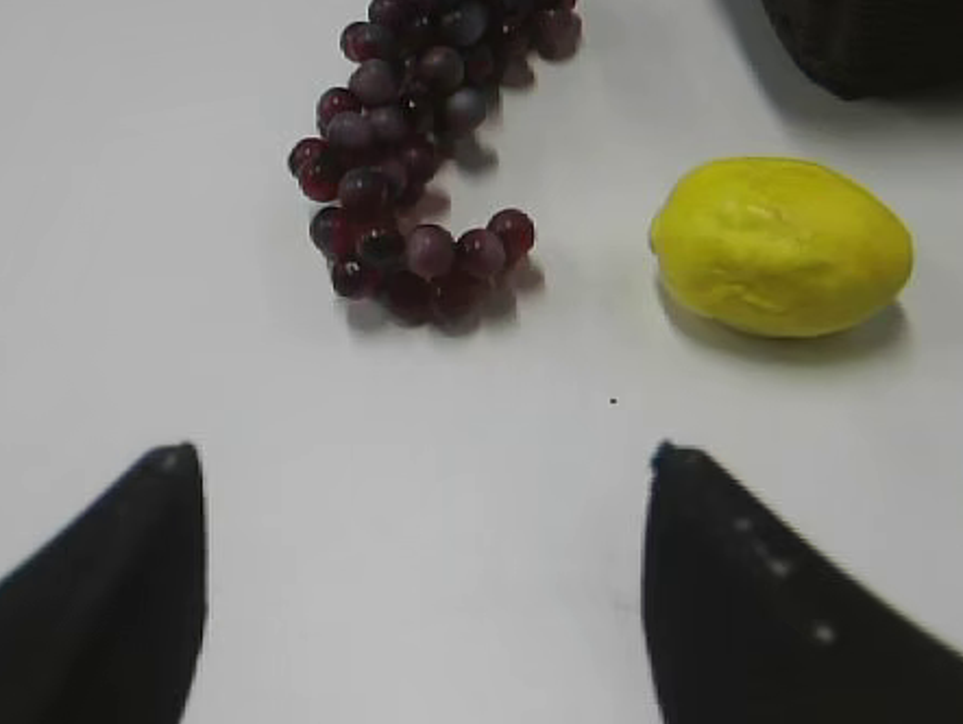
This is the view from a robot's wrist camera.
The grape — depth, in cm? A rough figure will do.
Around 50 centimeters.
